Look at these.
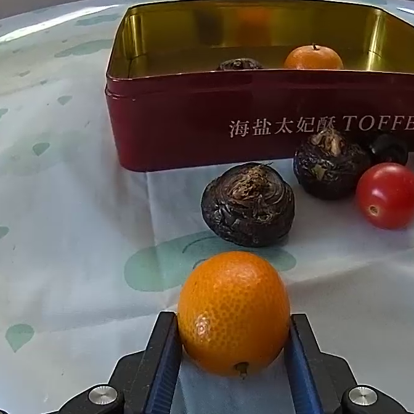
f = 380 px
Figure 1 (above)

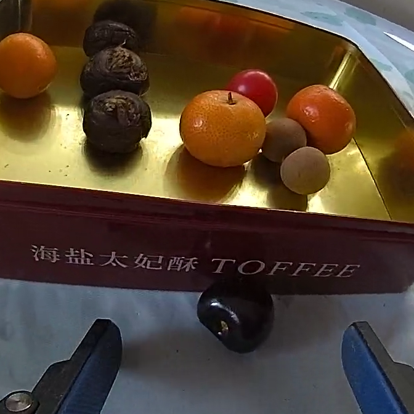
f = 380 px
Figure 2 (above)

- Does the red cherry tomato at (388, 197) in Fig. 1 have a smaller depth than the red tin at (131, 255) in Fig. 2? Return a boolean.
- false
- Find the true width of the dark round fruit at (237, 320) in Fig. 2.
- around 27 millimeters
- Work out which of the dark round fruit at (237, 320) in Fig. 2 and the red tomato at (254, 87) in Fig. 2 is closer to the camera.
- the dark round fruit
